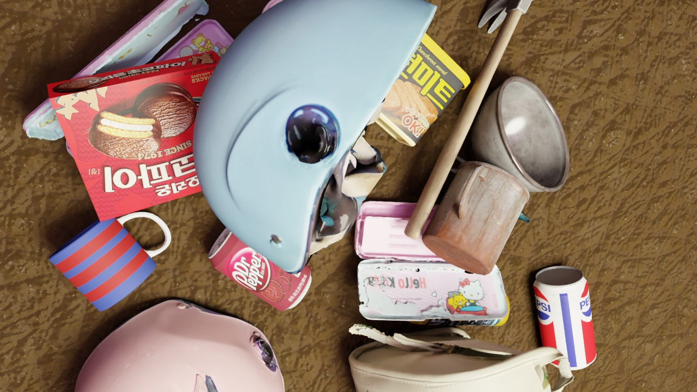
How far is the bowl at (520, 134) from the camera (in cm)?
61.7
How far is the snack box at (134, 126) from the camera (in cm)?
49.8
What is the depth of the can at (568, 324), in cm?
70.6
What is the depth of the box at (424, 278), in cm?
64.2
